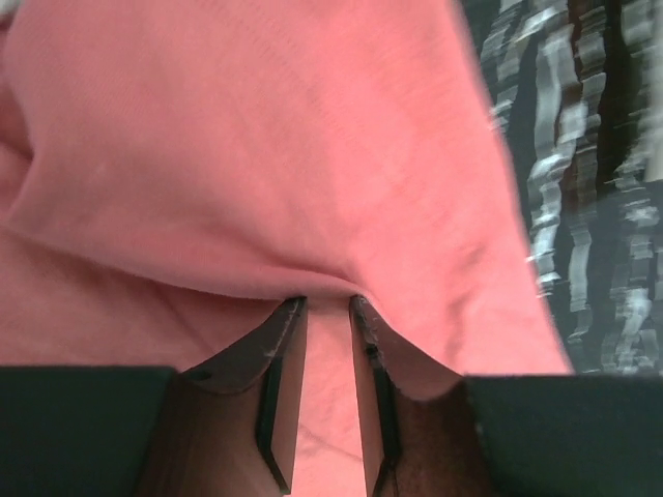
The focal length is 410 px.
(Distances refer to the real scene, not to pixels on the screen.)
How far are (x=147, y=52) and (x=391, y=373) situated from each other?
106mm

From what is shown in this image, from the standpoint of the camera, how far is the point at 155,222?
0.397ft

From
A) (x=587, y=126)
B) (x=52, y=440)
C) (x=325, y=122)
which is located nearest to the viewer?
(x=52, y=440)

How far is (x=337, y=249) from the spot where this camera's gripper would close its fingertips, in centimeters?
2.1

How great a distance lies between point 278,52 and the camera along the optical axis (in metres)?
0.130

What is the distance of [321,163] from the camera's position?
14.3 cm

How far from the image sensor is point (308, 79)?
13.6 cm

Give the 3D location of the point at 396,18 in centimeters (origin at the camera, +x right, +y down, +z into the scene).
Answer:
(2.4, -8.8, 15.0)

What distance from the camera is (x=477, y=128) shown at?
0.179 m

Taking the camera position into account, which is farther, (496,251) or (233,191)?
(496,251)

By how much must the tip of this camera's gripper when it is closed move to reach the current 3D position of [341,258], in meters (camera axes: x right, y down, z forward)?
(0.005, -0.017, 0.005)

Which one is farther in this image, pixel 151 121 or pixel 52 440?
pixel 151 121

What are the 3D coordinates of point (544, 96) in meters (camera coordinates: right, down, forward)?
(0.116, -0.086, 0.220)

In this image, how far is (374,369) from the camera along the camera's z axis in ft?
0.274

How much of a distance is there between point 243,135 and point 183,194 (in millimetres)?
26

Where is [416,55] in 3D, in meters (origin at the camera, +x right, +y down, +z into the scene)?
(0.033, -0.077, 0.157)

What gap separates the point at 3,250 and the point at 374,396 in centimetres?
10.4

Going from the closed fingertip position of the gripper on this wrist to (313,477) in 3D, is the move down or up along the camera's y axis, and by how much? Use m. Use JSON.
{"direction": "down", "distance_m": 0.077}

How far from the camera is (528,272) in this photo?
0.738ft

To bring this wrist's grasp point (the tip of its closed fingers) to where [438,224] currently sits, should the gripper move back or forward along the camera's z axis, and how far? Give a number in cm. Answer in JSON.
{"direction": "forward", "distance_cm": 3.2}

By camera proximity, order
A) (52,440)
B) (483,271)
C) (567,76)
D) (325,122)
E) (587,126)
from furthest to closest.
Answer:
(587,126), (567,76), (483,271), (325,122), (52,440)

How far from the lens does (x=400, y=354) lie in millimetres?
90

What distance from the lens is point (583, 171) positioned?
0.834 feet

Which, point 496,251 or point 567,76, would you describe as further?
point 567,76

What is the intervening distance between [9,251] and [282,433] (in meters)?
0.088

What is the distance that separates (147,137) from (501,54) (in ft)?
0.561

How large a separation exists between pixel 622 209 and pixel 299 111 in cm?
27.2
